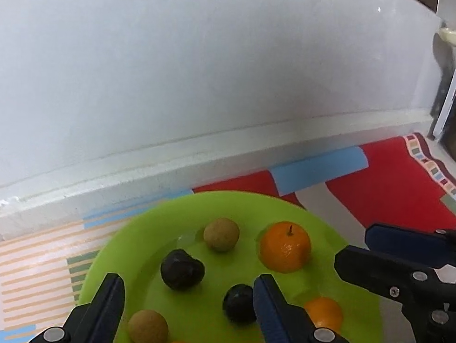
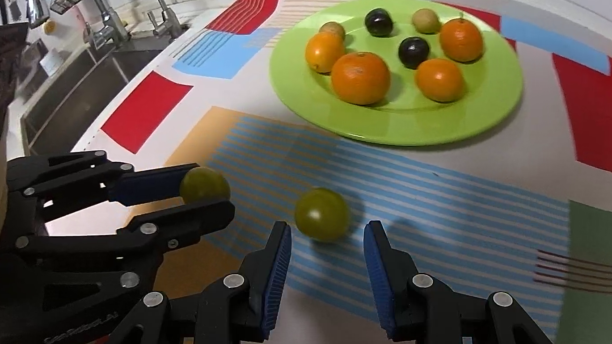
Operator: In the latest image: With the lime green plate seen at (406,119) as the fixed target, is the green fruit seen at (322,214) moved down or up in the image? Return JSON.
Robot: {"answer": "up"}
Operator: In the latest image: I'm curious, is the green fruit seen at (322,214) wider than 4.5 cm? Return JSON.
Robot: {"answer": false}
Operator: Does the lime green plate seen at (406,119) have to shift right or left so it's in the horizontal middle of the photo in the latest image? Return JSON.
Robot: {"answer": "left"}
